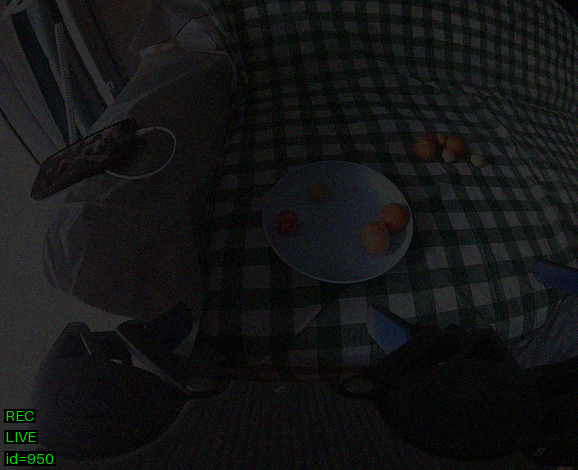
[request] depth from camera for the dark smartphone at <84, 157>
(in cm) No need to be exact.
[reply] Approximately 24 cm
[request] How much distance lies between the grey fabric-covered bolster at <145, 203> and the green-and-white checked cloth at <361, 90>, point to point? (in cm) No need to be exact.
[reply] Approximately 52 cm
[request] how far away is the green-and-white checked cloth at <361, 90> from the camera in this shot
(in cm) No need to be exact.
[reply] Approximately 52 cm
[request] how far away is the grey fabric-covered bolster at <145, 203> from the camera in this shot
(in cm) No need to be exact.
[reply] Approximately 25 cm
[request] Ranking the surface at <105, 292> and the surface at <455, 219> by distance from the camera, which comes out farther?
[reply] The surface at <455, 219>
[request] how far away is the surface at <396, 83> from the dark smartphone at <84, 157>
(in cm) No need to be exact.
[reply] Approximately 63 cm
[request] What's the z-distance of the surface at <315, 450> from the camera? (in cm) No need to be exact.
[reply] Approximately 4 cm
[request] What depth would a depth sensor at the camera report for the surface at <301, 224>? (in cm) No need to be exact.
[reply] Approximately 36 cm
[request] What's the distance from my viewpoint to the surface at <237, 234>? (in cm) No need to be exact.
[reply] Approximately 36 cm
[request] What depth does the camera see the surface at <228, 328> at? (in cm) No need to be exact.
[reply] Approximately 29 cm
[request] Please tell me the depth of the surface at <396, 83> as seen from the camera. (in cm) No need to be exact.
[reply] Approximately 51 cm
